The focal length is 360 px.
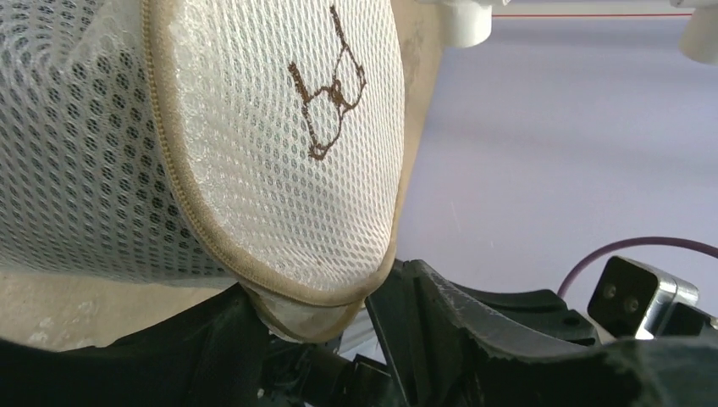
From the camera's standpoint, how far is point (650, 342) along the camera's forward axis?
0.033 metres

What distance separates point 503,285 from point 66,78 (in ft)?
2.134

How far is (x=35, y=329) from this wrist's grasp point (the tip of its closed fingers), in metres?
0.179

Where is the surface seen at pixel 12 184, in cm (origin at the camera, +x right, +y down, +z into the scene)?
(-8.8, -0.6, 9.0)

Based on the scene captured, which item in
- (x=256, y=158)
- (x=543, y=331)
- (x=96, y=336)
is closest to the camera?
(x=256, y=158)

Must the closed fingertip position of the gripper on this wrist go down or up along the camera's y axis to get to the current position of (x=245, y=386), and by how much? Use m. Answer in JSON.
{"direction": "down", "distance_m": 0.023}

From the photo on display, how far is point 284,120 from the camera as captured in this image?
10.5 centimetres

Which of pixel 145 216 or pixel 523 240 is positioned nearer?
pixel 145 216

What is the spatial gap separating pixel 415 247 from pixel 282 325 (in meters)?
0.595

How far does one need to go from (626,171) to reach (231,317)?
2.215ft

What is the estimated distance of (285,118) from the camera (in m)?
0.105

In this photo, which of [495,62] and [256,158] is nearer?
[256,158]

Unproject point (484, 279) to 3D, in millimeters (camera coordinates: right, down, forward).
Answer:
(213, 128, 642)

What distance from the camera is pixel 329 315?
4.94 inches

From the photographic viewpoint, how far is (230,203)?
0.093m

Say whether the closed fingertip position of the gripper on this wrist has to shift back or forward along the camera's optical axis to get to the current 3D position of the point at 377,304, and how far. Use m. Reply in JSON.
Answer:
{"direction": "forward", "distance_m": 0.038}

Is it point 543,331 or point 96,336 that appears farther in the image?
point 96,336

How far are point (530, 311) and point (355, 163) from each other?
5.19 inches

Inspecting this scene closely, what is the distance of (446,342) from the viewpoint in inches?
3.04

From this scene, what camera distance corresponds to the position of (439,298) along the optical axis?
3.97 inches

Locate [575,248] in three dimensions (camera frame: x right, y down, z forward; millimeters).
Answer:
(347, 69, 595)

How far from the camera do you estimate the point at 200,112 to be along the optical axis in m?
0.084

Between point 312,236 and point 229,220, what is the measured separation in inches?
1.29

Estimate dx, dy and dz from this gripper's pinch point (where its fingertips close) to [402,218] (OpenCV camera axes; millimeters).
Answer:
(82, -3, 565)

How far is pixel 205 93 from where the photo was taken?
0.275 feet

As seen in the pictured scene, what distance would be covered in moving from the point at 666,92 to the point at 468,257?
40.9 cm

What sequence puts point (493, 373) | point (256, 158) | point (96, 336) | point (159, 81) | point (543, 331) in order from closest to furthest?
point (493, 373), point (159, 81), point (256, 158), point (543, 331), point (96, 336)
